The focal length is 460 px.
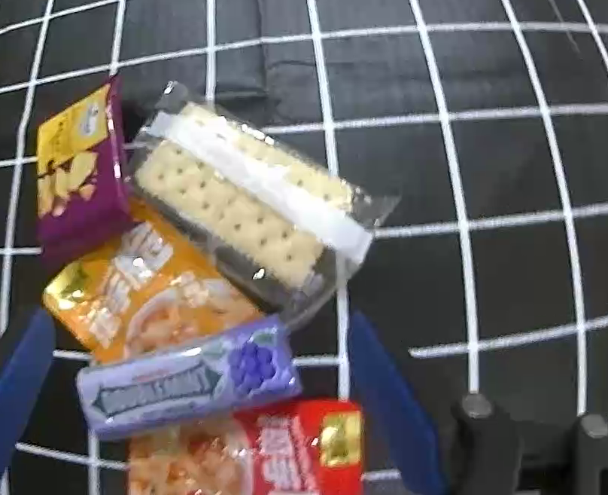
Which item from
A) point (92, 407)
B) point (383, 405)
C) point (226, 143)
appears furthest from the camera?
point (226, 143)

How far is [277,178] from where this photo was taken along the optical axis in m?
0.173

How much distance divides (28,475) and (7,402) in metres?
0.139

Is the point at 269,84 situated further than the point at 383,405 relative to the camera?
Yes

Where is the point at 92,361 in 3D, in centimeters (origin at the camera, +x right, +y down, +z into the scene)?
(-8.7, 5.1, 17.8)

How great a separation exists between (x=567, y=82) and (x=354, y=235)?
138mm

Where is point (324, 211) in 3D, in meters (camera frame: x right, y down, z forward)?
(0.008, -0.013, 0.168)

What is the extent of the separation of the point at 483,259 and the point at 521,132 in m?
0.060

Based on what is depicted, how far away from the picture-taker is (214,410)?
0.154 m

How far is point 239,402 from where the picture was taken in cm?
15.5

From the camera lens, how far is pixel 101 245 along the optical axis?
179 mm

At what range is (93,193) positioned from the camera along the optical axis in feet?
0.556

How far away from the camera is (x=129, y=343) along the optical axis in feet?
0.568

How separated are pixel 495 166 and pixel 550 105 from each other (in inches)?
1.82

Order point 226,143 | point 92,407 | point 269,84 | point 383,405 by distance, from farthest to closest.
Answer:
point 269,84, point 226,143, point 92,407, point 383,405

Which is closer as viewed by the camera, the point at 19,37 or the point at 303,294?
the point at 303,294

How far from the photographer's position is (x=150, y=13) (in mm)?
210

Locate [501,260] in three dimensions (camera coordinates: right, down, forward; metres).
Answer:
(0.082, 0.007, 0.178)

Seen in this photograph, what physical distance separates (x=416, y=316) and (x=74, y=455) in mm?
155

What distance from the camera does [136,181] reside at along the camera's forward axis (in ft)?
0.581

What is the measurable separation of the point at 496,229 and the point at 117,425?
0.544ft

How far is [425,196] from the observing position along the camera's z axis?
0.606 ft
